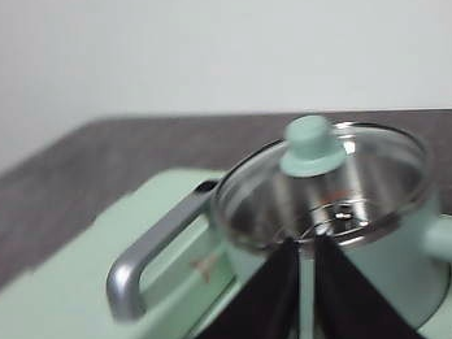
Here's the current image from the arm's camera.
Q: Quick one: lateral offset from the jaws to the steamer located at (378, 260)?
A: Just about 4.5 cm right.
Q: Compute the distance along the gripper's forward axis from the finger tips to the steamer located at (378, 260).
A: Something like 19.3 cm.
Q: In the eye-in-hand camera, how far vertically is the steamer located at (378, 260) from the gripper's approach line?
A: 13.8 cm down.
